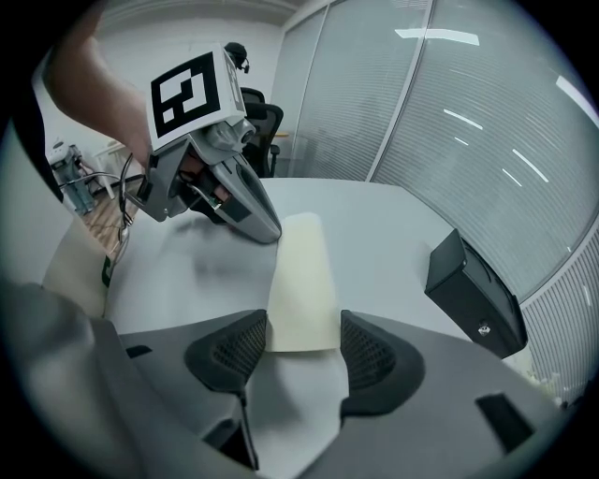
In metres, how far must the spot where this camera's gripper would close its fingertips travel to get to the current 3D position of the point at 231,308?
0.066

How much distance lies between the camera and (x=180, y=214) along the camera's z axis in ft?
0.635

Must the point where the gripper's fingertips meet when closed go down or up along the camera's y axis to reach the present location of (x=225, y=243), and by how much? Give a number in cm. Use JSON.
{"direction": "up", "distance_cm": 4.8}

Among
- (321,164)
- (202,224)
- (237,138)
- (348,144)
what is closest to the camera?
(237,138)

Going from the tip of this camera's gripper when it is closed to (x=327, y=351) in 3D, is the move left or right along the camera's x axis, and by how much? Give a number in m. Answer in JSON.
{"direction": "right", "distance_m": 0.031}

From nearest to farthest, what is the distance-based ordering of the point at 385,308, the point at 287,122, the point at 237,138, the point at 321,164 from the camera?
the point at 237,138, the point at 385,308, the point at 321,164, the point at 287,122

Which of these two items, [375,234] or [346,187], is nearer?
[375,234]

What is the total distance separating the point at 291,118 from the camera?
1440mm

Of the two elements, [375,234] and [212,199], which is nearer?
[212,199]

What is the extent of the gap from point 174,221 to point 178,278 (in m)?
0.112

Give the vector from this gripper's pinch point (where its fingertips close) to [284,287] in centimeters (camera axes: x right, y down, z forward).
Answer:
(-0.9, -0.8, 2.2)

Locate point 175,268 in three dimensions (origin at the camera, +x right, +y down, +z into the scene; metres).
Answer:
(-0.150, 0.033, 0.134)

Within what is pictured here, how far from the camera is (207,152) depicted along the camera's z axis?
0.095 metres

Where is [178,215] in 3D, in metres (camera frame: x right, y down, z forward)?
(-0.207, -0.041, 0.192)

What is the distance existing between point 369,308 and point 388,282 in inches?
2.42

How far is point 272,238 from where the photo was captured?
17.8 centimetres

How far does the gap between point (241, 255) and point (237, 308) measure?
0.066 m

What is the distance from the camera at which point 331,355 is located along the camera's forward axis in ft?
0.356

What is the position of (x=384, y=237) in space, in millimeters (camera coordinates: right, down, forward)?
(167, -6, 266)

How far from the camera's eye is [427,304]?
6.57 inches

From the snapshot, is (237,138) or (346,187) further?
(346,187)

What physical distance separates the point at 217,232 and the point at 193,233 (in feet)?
0.120

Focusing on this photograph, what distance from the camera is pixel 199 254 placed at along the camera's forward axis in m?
0.156

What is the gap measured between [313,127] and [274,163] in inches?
21.50

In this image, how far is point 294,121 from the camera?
4.635 ft

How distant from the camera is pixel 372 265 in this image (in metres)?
0.204

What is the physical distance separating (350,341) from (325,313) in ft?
0.108
